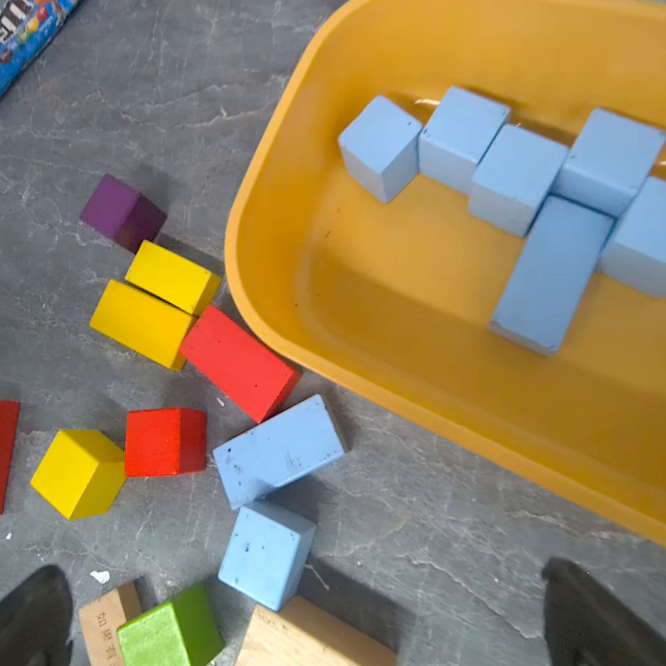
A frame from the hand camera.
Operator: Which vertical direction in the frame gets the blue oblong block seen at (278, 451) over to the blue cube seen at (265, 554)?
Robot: down
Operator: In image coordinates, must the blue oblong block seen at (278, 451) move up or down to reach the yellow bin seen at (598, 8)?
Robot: up
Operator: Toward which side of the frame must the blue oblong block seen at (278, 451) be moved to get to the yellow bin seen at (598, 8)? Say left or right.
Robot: right
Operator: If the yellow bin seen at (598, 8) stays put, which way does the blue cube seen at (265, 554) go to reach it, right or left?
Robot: right
